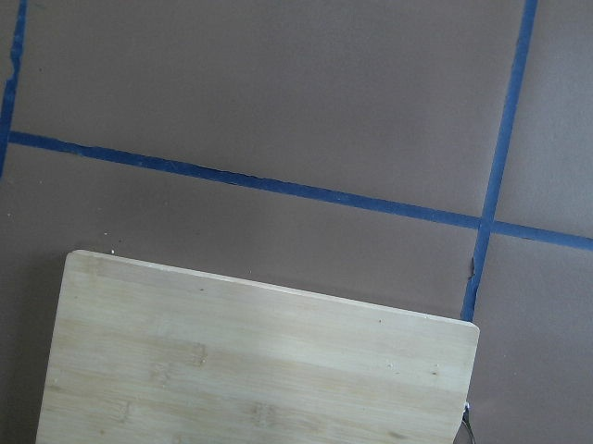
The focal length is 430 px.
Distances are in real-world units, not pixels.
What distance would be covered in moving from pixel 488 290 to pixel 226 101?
26.9 centimetres

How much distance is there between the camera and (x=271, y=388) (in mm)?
343

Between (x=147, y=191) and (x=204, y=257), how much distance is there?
0.071m

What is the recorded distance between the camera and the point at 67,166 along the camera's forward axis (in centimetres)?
35.0

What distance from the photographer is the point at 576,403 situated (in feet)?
1.190

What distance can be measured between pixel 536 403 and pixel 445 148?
230mm

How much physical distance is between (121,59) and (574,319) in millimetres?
434

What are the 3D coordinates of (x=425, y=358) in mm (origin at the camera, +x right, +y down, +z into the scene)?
(103, 111, 345)

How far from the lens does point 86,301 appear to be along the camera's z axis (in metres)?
0.338

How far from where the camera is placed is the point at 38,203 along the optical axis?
1.150ft

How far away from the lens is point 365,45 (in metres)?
0.351

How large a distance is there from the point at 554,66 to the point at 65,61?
15.80 inches

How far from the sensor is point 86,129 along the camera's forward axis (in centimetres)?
35.0

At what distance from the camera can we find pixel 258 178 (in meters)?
0.353

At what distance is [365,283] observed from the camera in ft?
1.169

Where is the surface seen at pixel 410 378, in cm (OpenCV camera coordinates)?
(9.0, 12.8, 34.5)

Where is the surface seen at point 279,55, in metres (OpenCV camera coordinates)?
(-0.015, -0.136, 0.350)

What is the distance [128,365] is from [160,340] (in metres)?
0.032
